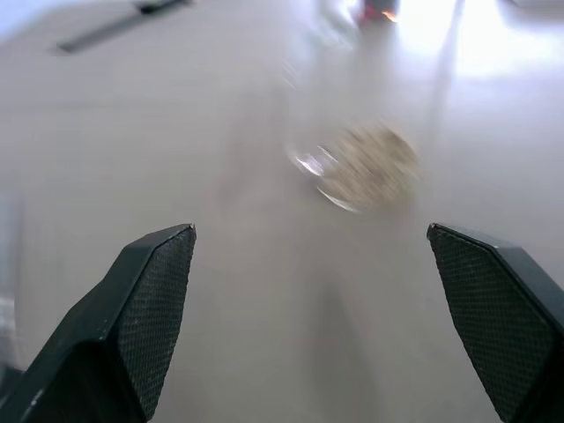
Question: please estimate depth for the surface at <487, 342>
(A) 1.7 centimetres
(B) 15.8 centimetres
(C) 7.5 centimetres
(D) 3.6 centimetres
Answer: C

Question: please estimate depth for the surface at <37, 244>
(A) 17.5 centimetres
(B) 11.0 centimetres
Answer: A

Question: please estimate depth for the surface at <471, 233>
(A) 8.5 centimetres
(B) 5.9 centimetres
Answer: A

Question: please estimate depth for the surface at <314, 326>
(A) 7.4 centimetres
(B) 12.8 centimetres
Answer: B

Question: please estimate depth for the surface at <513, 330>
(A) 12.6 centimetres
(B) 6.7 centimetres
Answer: B

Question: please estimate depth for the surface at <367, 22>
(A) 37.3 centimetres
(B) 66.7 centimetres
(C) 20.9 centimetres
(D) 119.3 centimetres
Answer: A

